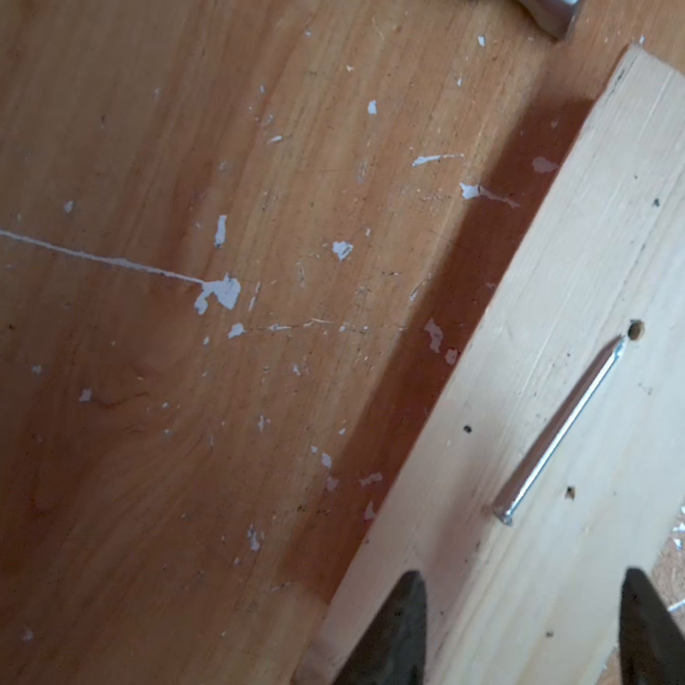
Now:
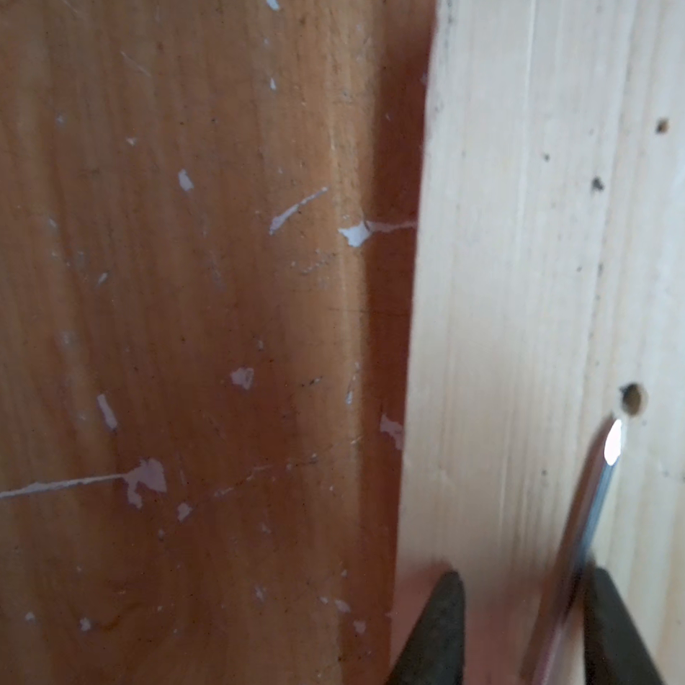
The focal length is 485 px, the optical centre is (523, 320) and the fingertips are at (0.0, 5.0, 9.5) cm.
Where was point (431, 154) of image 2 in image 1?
[576, 148]
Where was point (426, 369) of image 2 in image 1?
[525, 259]
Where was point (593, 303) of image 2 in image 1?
[633, 264]
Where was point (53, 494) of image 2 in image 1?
[133, 273]
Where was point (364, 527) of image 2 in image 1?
[377, 398]
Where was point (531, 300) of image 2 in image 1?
[600, 247]
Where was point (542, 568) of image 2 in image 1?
[542, 419]
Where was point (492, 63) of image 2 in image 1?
[626, 119]
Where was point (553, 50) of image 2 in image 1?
[658, 128]
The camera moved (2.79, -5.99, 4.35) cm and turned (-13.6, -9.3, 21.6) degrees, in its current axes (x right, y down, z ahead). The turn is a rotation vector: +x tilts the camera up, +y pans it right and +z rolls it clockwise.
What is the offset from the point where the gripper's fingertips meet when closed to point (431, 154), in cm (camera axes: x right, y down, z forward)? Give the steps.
In image 1: (576, 148)
Lens distortion: small
Without the rotation = (576, 148) rotated by (13.6, 9.3, -21.6) degrees = (566, -25)
Disparity in y = -25 - 154 = -179 px
Pixels from centre = -25 - 320 = -345 px
Depth = (focal length * move down - pixels from centre * move ahead) / disparity = (485 * (-5.99) - (-345) * 4.35) / (-179) = (-2905.15 - (-1500.75)) / (-179) = -1404.4 / (-179) = 7.8 cm
Right of the camera ~ -1.5 cm
Down from the camera ~ -2.5 cm
From the fingertips = (right, down, depth) - fingertips = (-1.5, -2.5, 7.8) - (0.0, 5.0, 9.5) = (-1.5, -7.5, -1.7) cm
Between the fingers? no
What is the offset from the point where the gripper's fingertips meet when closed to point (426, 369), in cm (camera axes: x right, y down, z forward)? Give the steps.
In image 1: (525, 259)
Lens distortion: small
Without the rotation = (525, 259) rotated by (13.6, 9.3, -21.6) degrees = (558, 126)
Disparity in y = 126 - 369 = -243 px
Pixels from centre = 126 - 320 = -194 px
Depth = (focal length * move down - pixels from centre * move ahead) / disparity = (485 * (-5.99) - (-194) * 4.35) / (-243) = (-2905.15 - (-843.9)) / (-243) = -2061.25 / (-243) = 8.5 cm
Right of the camera = (x - centre x) * depth / focal length = (426 - 523) * 8.5 / 485 = -1.7 cm
Down from the camera = (y - centre y) * depth / focal length = (369 - 320) * 8.5 / 485 = 0.9 cm
From the fingertips = (right, down, depth) - fingertips = (-1.7, 0.9, 8.5) - (0.0, 5.0, 9.5) = (-1.7, -4.1, -1.0) cm
Between the fingers? no
